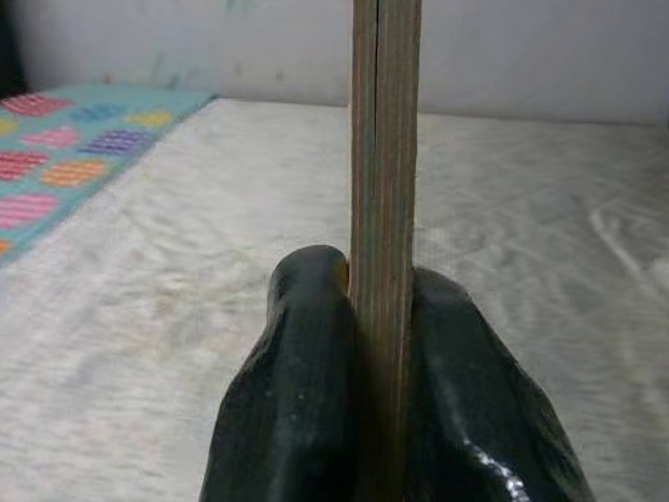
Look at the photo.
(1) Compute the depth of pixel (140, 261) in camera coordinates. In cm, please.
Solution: 81.9 centimeters.
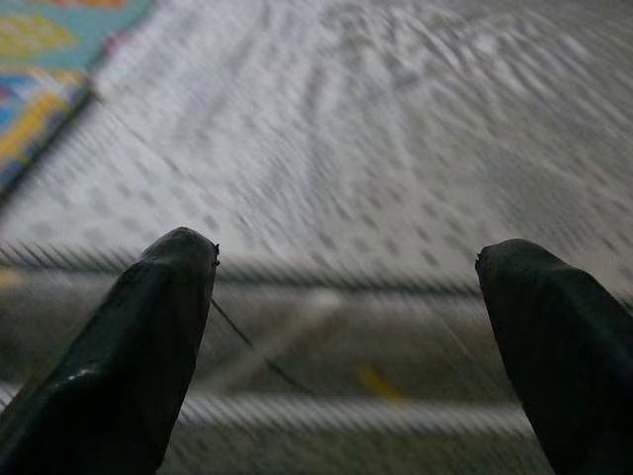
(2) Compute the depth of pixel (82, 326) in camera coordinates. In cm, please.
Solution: 6.2 centimeters.
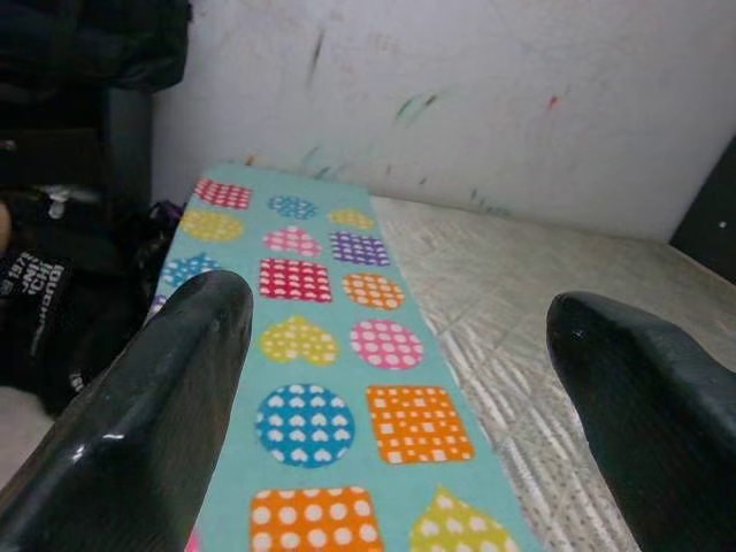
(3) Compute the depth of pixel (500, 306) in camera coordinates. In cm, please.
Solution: 103.0 centimeters.
